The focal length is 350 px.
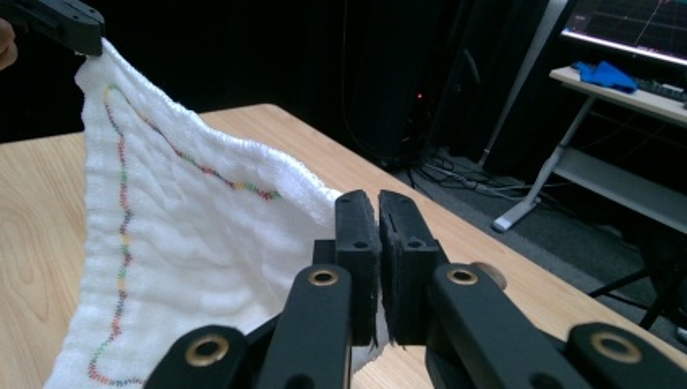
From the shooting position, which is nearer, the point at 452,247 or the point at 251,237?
the point at 251,237

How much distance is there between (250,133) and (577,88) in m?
1.259

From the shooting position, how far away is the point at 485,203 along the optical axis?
75.05 inches

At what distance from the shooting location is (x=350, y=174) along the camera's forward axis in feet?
1.910

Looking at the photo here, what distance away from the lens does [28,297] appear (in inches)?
11.83

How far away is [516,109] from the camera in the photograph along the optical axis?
194.4cm

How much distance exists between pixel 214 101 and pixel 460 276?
146.9 centimetres

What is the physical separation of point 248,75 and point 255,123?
866 mm

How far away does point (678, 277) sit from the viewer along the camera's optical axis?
89.0cm

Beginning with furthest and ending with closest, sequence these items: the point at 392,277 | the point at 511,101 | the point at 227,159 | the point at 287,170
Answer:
the point at 511,101 > the point at 227,159 > the point at 287,170 > the point at 392,277

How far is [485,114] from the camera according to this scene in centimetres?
210.9

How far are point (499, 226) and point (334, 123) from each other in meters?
0.970

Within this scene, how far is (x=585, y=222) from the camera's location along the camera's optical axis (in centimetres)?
194.5

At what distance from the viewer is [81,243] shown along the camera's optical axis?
0.357m

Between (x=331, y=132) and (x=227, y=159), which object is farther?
(x=331, y=132)

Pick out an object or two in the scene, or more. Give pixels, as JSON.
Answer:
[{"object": "cloth", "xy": [179, 258]}]

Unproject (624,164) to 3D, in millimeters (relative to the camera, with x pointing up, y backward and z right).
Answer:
(145, -1699, 1370)

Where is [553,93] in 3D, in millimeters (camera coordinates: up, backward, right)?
(517, -1791, 1077)
